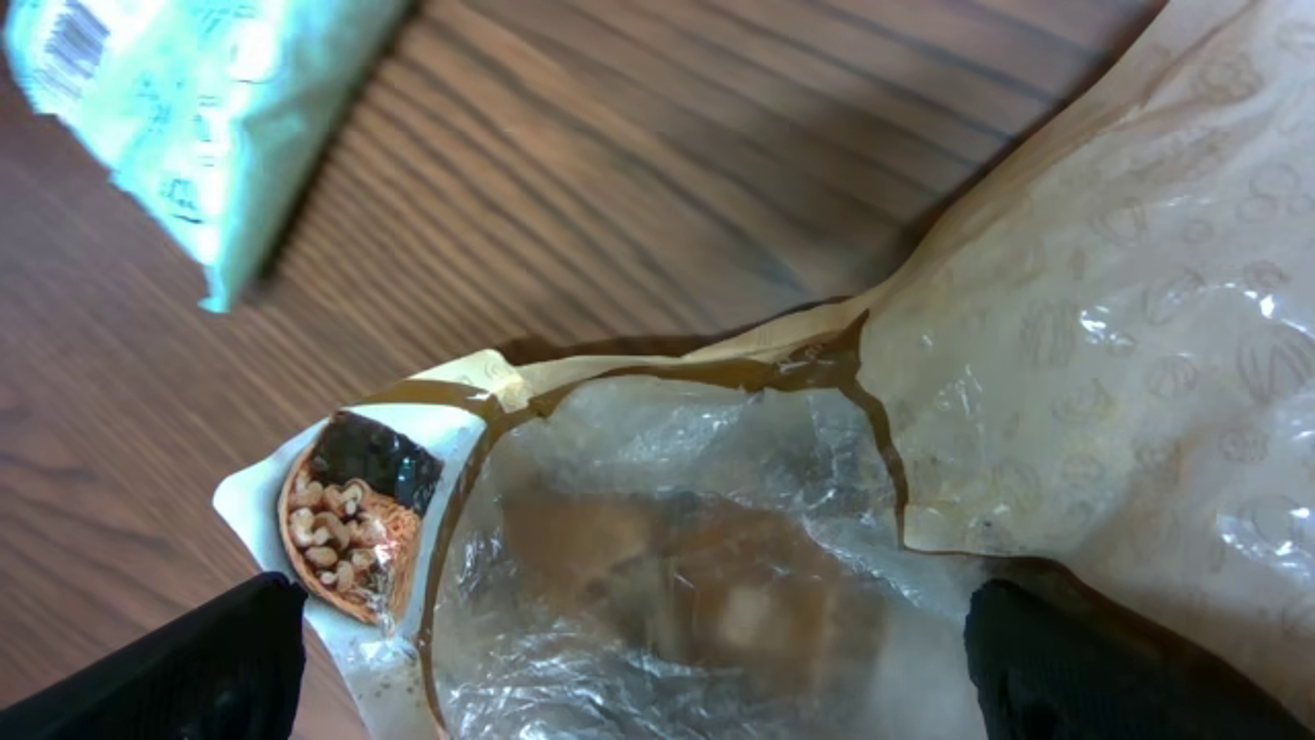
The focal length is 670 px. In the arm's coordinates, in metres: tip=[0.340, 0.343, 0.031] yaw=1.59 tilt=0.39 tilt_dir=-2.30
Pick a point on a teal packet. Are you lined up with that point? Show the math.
Teal packet: pixel (198, 89)
Spot straight below the gripper: (688, 545)
Offset right in the image ≈ -0.097 m
Offset up in the image ≈ 0.081 m
Image right, in the arm's axes = (cos(yaw), sin(yaw)) = (cos(1.59), sin(1.59)) = (-0.019, 1.000)
Image up, in the arm's axes = (-sin(yaw), cos(yaw)) = (-1.000, -0.019)
Move = offset right * image right + offset up * image up = -0.097 * (-0.019, 1.000) + 0.081 * (-1.000, -0.019) = (-0.079, -0.099) m
Target = tip + move = (0.340, 0.343) + (-0.079, -0.099) = (0.261, 0.244) m
Length of the move = sqrt((-0.079)^2 + (-0.099)^2) = 0.127 m
Lined up (within 0.02 m)? 0.127 >= 0.02, so no
